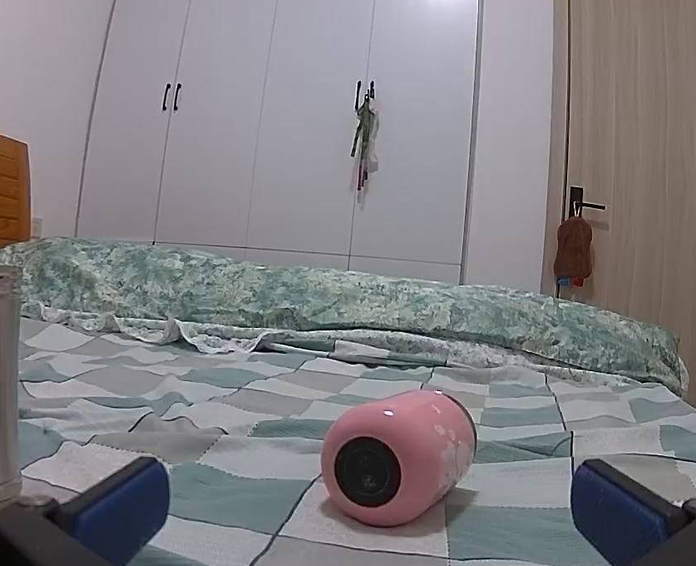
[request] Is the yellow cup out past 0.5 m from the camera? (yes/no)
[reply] not in view
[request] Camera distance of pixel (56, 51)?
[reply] 2.36 m
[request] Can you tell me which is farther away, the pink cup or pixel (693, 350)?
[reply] pixel (693, 350)
